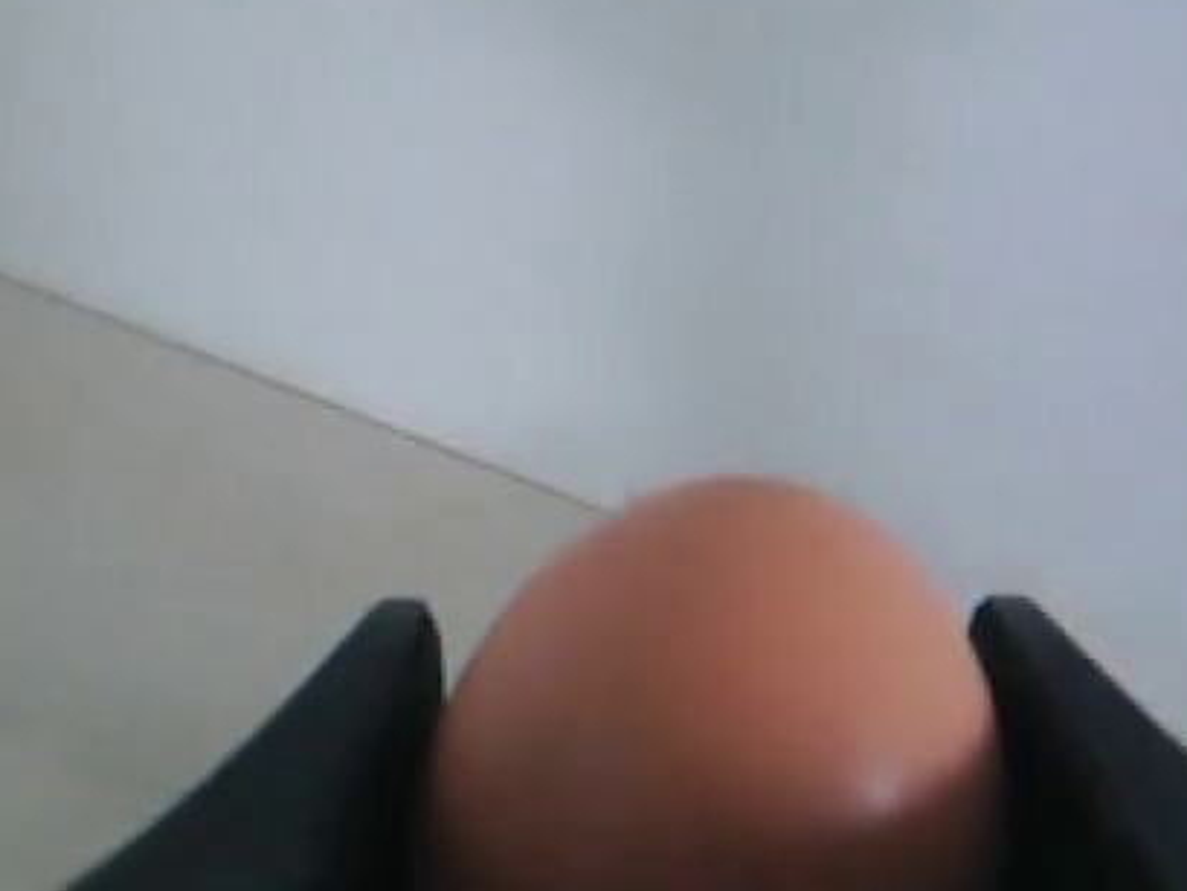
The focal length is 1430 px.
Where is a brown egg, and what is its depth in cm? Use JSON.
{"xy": [706, 828], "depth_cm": 8.5}
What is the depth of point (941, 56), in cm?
42.4
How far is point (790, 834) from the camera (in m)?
0.09
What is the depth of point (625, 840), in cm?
8.5
